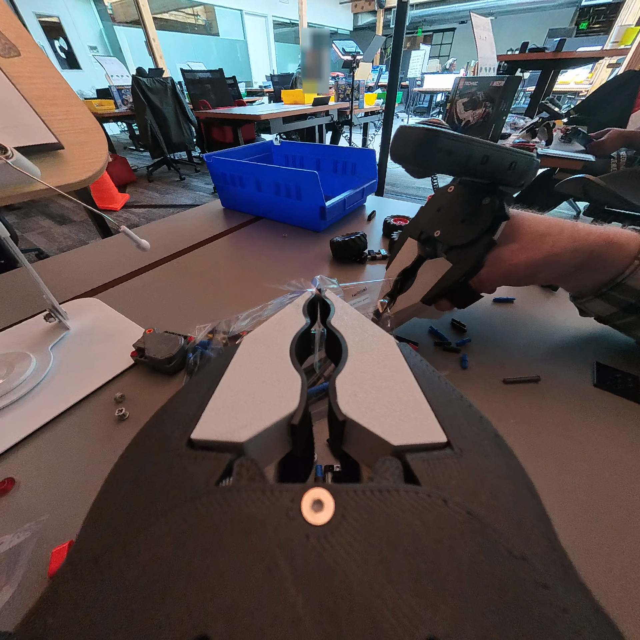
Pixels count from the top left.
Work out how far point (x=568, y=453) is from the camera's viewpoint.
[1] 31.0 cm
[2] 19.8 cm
[2] 19.8 cm
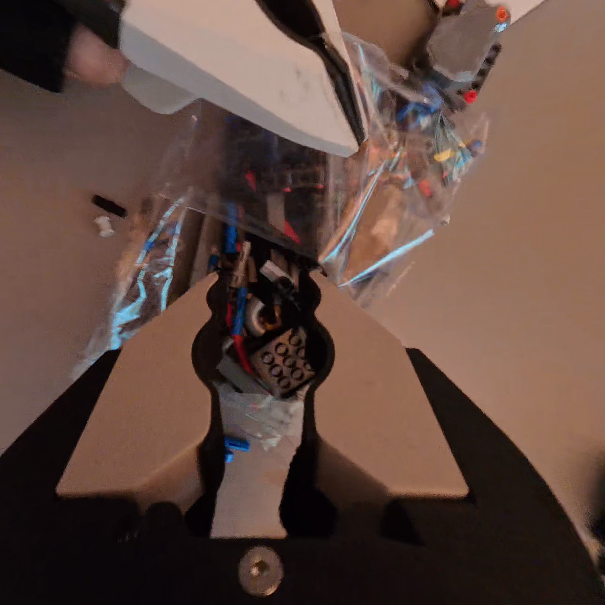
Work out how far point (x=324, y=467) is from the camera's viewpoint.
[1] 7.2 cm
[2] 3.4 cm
[1] 7.2 cm
